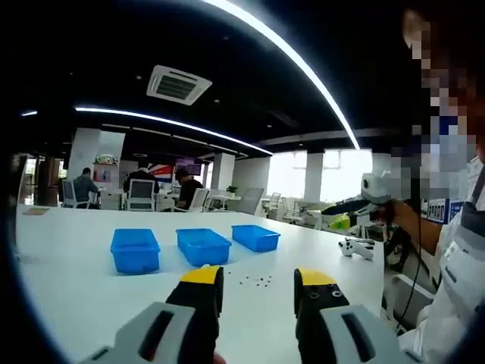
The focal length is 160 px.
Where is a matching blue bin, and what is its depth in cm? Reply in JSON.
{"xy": [256, 238], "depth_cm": 51.7}
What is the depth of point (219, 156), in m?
5.249
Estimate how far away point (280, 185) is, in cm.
501.0
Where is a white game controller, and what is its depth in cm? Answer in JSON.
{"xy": [349, 246], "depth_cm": 49.0}
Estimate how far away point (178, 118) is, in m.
3.150
